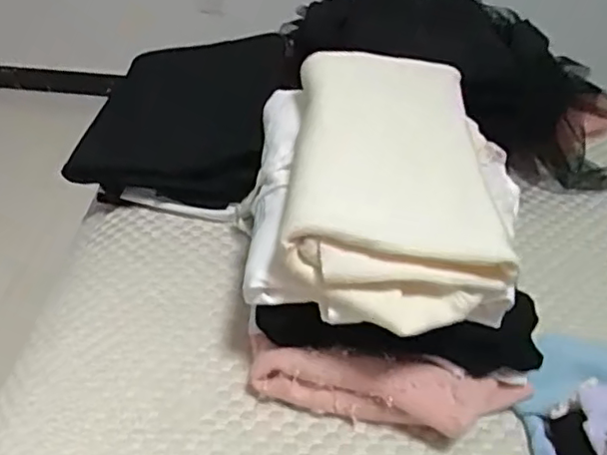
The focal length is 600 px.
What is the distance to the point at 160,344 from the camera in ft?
2.015

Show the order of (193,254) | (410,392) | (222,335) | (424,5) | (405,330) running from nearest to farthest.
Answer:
1. (405,330)
2. (410,392)
3. (222,335)
4. (193,254)
5. (424,5)

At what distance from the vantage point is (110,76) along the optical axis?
175.1 centimetres

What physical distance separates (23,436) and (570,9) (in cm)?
98.4

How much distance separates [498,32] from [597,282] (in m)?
0.419

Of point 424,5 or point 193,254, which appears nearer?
point 193,254

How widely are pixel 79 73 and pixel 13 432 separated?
1429 millimetres

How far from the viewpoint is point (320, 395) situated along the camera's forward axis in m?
0.560

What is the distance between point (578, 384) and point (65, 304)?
532 mm

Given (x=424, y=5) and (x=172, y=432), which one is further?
(x=424, y=5)

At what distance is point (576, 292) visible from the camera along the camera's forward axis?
2.295 feet

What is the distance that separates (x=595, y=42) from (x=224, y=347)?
0.864 metres

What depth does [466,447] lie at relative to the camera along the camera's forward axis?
0.546 metres

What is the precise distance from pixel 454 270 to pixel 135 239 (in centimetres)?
40.2

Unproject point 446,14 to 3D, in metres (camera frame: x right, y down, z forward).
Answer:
(0.219, -0.326, 0.922)

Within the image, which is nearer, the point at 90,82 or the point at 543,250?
the point at 543,250

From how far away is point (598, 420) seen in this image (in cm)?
51.0

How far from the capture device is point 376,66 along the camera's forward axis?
67.3 cm

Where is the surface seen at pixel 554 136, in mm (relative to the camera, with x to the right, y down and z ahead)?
(370, -135, 888)

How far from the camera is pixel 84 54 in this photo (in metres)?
1.710

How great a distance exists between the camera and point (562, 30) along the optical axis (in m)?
1.053

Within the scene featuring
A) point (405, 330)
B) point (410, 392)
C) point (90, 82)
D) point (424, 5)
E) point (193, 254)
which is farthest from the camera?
point (90, 82)

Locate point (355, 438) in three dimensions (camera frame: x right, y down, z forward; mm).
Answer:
(48, 193, 550)
